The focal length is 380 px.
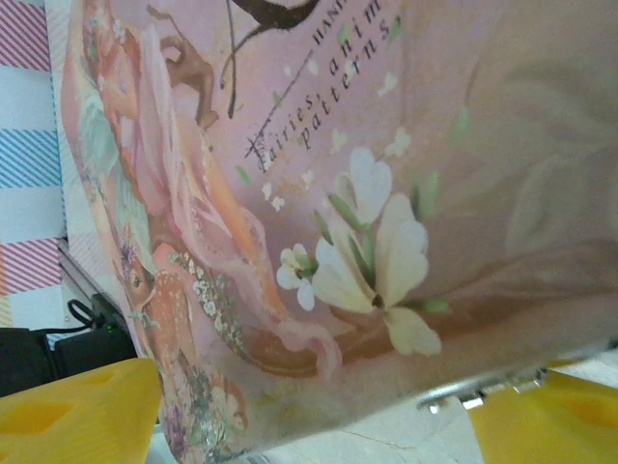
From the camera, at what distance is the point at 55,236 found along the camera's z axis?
0.631 metres

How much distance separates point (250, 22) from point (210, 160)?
0.033 m

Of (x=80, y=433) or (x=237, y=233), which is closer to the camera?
(x=80, y=433)

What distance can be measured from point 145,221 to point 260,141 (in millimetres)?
65

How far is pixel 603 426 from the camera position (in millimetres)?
62

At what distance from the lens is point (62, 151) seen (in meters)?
0.528

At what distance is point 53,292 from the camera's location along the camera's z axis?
0.649 metres

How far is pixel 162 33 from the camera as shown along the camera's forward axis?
10.1 centimetres

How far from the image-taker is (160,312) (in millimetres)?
126

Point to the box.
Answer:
(367,193)

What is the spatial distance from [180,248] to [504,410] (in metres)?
0.091

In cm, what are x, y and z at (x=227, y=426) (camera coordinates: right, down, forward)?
(-2.1, 5.4, 10.5)

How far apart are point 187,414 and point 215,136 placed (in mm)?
88

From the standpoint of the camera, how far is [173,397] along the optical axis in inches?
4.98

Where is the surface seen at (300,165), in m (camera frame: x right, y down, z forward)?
(-0.001, -0.013, 0.075)

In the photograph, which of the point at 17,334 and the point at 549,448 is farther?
the point at 17,334

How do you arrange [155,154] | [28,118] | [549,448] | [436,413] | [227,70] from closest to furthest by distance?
[549,448] → [227,70] → [155,154] → [436,413] → [28,118]

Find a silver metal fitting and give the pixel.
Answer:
(483,392)

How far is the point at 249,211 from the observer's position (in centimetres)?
8.7
